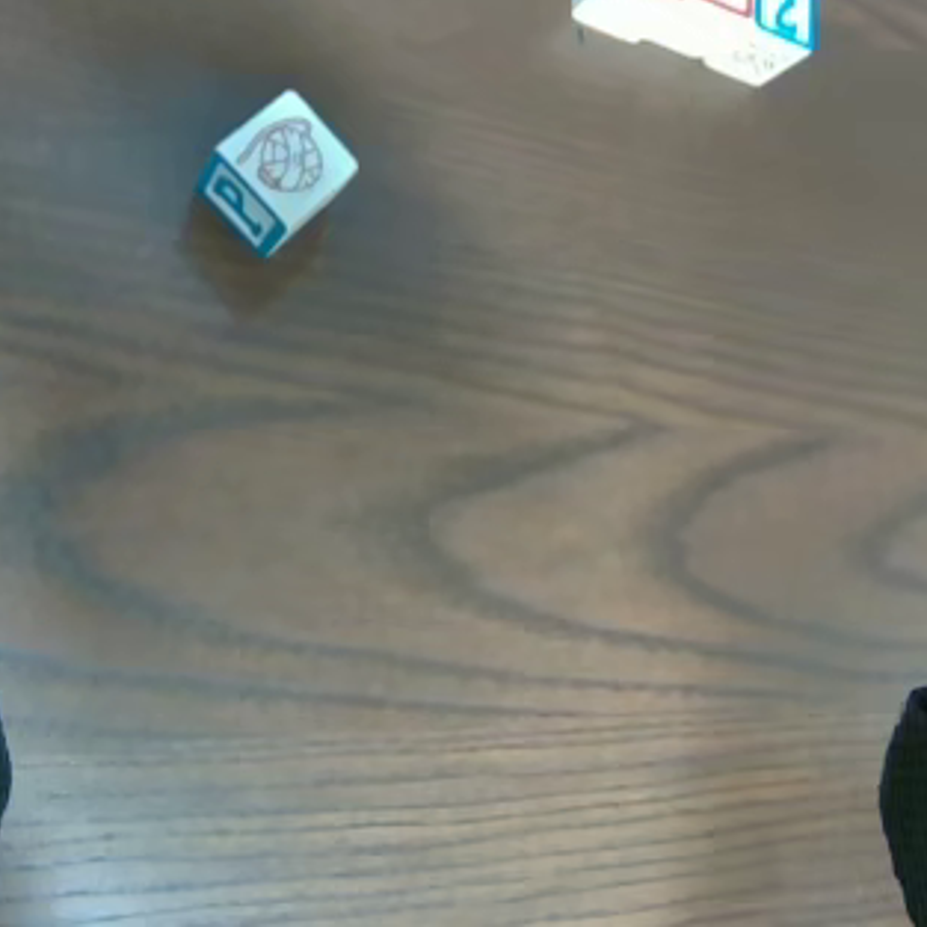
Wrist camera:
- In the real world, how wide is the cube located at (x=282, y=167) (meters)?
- Approximately 0.04 m.
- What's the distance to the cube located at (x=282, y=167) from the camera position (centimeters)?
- That's 27 cm.
